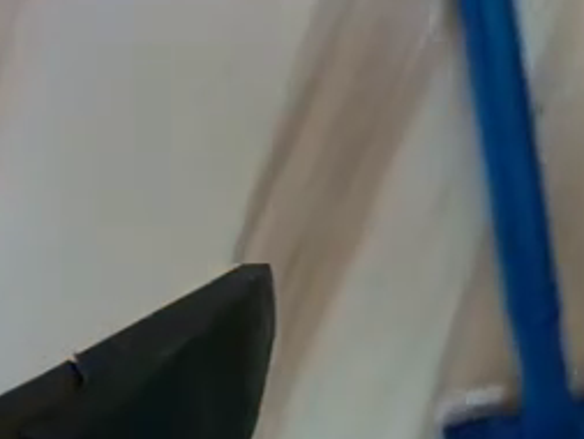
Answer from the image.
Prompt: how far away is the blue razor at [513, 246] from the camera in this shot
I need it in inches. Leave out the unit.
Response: 5.8

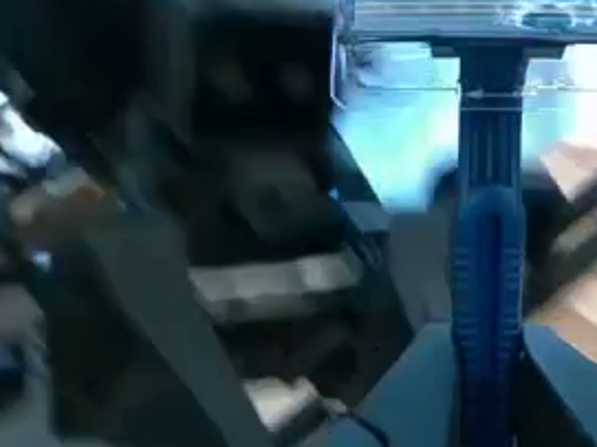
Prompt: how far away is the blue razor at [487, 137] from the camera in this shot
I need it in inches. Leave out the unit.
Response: 3.3

